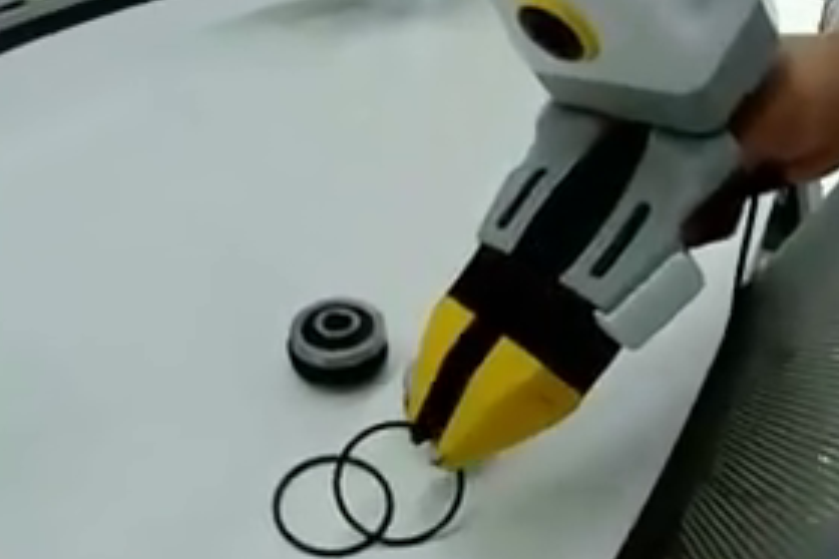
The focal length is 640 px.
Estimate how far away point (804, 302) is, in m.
0.274
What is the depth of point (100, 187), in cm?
43.4
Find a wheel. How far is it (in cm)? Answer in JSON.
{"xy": [338, 341], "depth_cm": 26.5}
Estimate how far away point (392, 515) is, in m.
0.219
